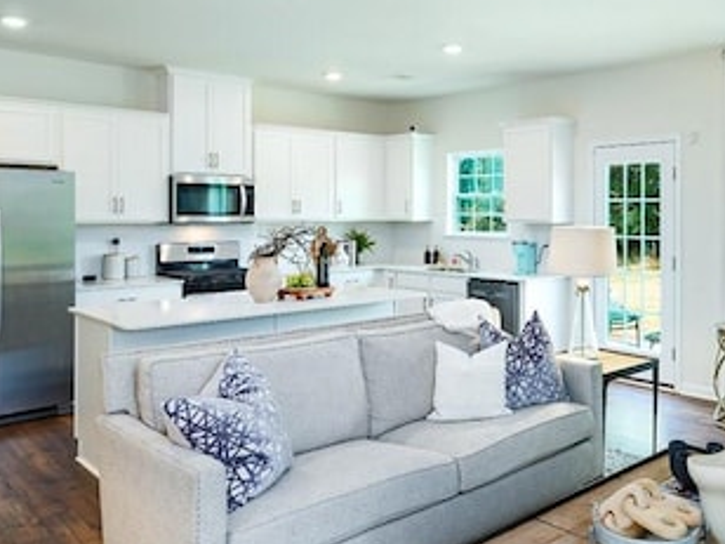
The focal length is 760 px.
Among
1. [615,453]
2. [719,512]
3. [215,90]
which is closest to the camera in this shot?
[719,512]

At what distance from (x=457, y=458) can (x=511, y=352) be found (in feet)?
2.54

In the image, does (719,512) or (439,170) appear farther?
(439,170)

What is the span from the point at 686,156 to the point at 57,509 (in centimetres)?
459

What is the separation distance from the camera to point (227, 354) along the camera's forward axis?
3017 millimetres

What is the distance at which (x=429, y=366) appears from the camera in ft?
11.2

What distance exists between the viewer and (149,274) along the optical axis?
270 inches

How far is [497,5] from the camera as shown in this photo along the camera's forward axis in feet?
14.2

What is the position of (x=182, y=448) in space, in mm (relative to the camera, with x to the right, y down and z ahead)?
(-525, 537, 2429)

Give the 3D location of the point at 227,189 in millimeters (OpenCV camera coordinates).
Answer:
(-1083, -684, 6819)

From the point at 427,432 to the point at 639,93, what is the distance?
3.86m

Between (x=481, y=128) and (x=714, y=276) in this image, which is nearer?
(x=714, y=276)

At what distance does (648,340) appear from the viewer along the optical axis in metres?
5.91

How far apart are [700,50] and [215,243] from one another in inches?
171

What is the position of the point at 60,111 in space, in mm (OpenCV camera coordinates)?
(-2104, -1138, 6111)

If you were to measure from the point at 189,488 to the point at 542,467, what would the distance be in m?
1.53

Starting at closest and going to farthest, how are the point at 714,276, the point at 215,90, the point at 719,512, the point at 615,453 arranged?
the point at 719,512, the point at 615,453, the point at 714,276, the point at 215,90

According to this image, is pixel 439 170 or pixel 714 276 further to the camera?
pixel 439 170

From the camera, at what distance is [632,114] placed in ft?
19.1

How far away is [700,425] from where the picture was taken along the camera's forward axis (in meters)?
4.63

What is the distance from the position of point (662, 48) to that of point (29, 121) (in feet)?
14.8

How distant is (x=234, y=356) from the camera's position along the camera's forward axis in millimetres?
2865

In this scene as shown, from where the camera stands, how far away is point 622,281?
6069 mm
